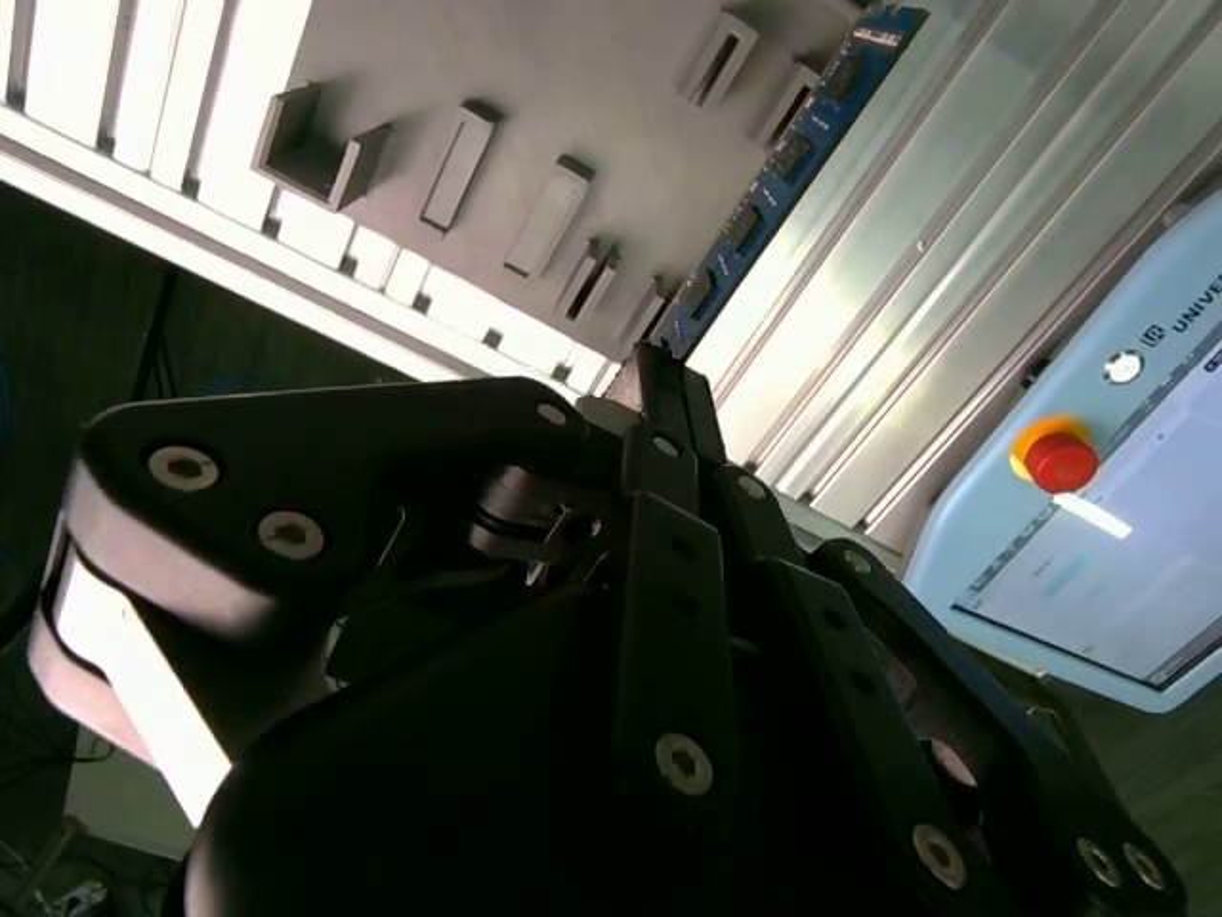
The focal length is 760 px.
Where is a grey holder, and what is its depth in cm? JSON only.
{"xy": [333, 172], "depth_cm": 33.1}
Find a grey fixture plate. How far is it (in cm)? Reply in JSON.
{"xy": [583, 77], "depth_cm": 31.8}
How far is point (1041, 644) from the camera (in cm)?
43.9
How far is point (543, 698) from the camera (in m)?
0.075
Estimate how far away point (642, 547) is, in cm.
9.3
